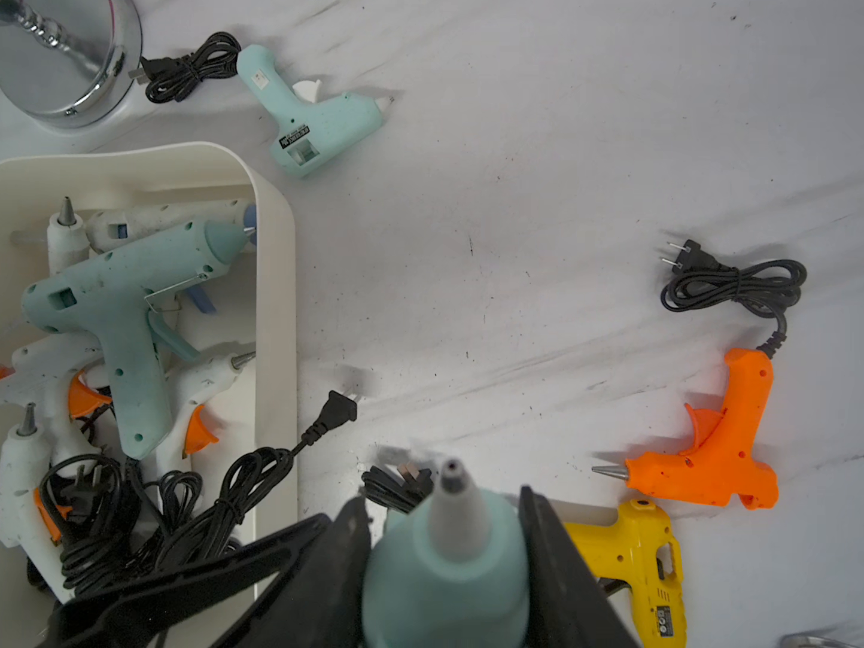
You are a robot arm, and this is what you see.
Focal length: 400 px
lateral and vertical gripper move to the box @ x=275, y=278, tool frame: left by 13.3 centimetres, then down by 4.2 centimetres
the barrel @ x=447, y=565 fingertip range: 2.1 centimetres
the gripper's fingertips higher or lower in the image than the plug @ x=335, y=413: lower
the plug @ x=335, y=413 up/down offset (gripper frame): down by 14.5 centimetres
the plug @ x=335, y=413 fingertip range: 25.7 centimetres
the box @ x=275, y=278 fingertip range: 25.5 centimetres
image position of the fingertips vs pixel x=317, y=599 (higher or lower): higher
